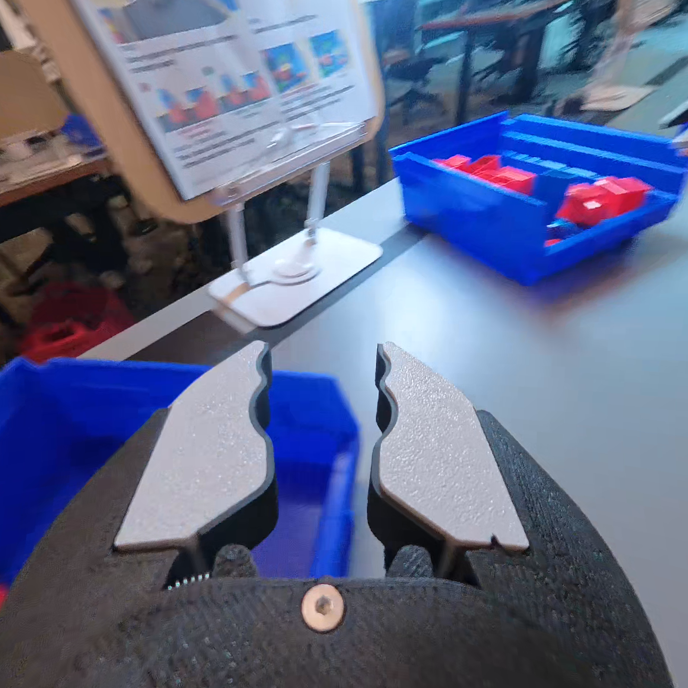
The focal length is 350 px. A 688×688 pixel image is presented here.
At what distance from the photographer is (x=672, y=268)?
437 millimetres

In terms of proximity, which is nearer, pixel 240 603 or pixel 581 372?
pixel 240 603

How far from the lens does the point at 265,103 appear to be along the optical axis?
36.8 centimetres

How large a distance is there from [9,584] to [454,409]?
1.197 feet

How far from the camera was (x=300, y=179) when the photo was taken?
2947 millimetres

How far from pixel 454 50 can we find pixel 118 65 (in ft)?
15.89

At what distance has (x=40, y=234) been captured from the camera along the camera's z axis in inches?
95.51

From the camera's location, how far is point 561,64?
4.50m

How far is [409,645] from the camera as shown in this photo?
0.04 m

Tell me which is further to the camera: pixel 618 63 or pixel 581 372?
pixel 618 63

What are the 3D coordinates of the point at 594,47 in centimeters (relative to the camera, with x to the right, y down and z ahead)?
(276.3, -327.4, 436.3)

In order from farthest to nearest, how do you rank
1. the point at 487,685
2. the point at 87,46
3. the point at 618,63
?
the point at 618,63 → the point at 87,46 → the point at 487,685

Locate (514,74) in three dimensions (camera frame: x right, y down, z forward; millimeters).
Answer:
(1914, -3052, 4398)

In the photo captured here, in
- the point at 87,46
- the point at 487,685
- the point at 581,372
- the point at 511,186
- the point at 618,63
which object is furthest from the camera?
the point at 618,63

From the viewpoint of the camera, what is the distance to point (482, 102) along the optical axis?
393.5 centimetres

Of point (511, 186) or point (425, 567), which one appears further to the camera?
point (511, 186)

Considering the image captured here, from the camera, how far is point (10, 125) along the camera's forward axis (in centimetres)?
115.9

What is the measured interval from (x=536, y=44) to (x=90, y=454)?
15.266 ft

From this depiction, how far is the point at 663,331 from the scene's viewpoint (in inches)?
14.40

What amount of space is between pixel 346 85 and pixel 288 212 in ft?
7.05

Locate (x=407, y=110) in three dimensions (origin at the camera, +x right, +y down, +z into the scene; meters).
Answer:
(0.647, -2.477, 4.025)

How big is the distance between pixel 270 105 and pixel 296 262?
0.657 feet

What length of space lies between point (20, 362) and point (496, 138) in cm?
72.2
